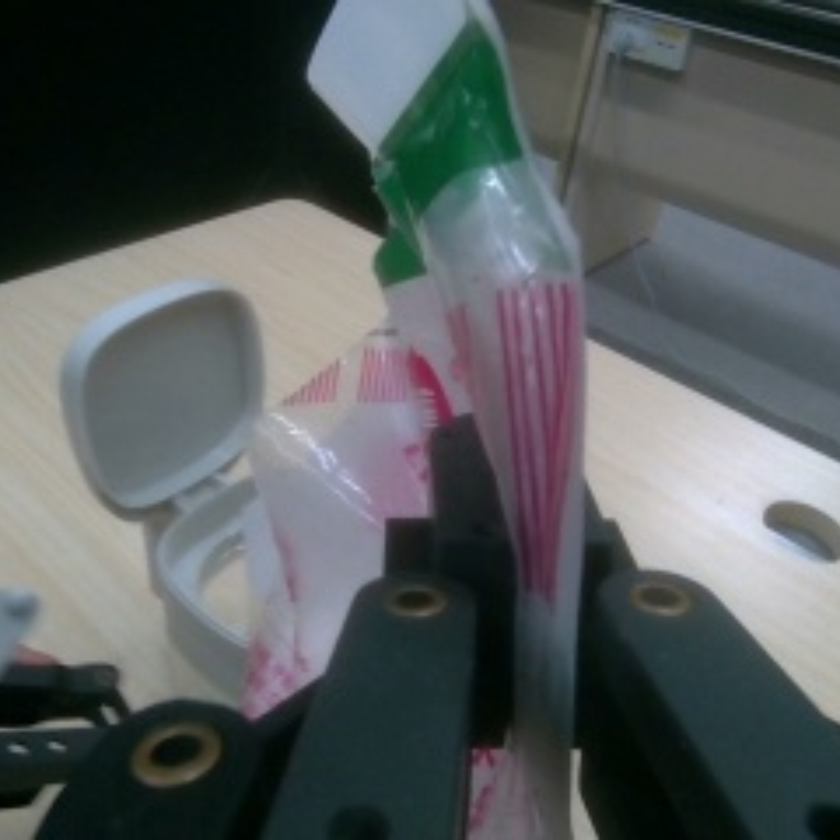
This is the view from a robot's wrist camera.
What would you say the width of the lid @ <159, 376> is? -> 76 millimeters
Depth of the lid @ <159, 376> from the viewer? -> 255 millimeters
